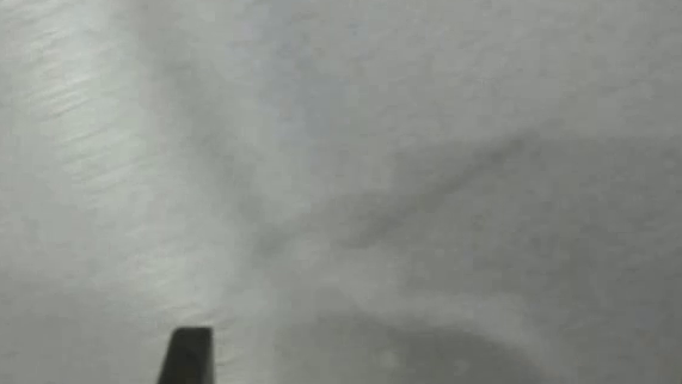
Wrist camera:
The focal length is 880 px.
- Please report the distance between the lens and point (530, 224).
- 26.0 cm
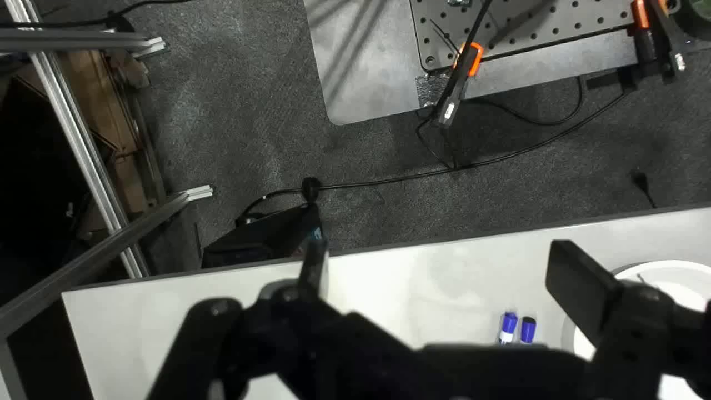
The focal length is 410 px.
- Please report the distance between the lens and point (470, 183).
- 134.7 cm
